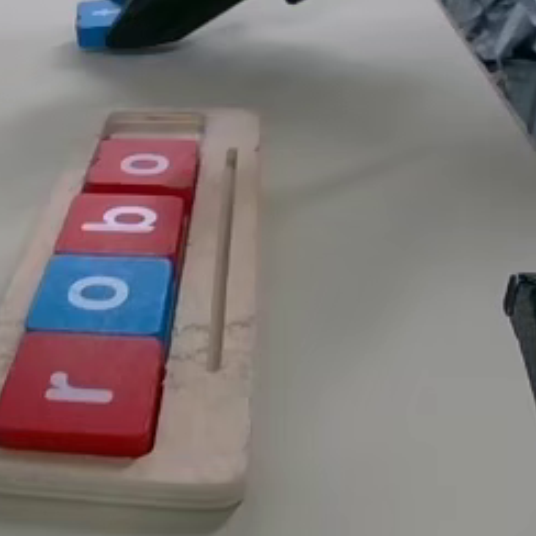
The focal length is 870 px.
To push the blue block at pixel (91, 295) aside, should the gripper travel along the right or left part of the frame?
left
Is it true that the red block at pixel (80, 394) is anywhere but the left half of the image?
no
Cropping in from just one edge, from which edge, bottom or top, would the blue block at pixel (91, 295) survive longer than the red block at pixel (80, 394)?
bottom
